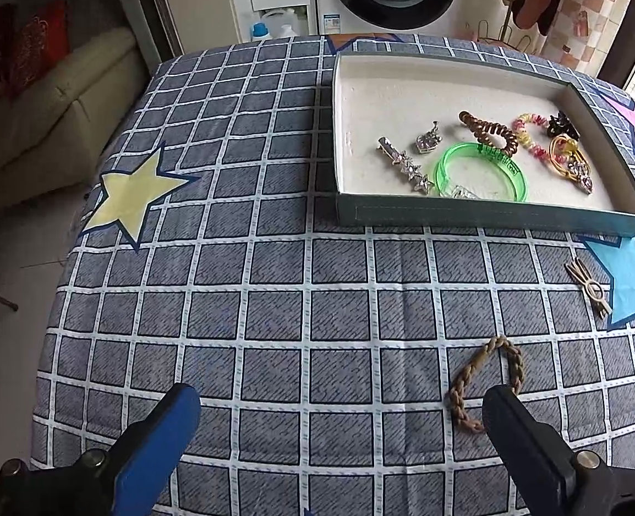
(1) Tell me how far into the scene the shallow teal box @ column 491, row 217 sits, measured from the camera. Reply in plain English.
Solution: From where the picture was taken, the shallow teal box @ column 491, row 217 is about 22.3 centimetres away.
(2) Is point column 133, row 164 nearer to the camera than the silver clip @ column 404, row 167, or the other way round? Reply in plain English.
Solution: Measured from the camera, the closer of the silver clip @ column 404, row 167 and point column 133, row 164 is the silver clip @ column 404, row 167.
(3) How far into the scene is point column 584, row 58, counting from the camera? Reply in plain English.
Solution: Point column 584, row 58 sits 70.6 centimetres from the camera.
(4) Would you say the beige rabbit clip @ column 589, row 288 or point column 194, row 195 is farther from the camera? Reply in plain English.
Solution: Of the beige rabbit clip @ column 589, row 288 and point column 194, row 195, the more remote from the camera is point column 194, row 195.
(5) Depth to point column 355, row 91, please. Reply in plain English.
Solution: Relative to the camera, point column 355, row 91 sits at a depth of 33.0 centimetres.
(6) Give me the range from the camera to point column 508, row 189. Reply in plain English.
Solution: The distance from the camera to point column 508, row 189 is 25.1 centimetres.
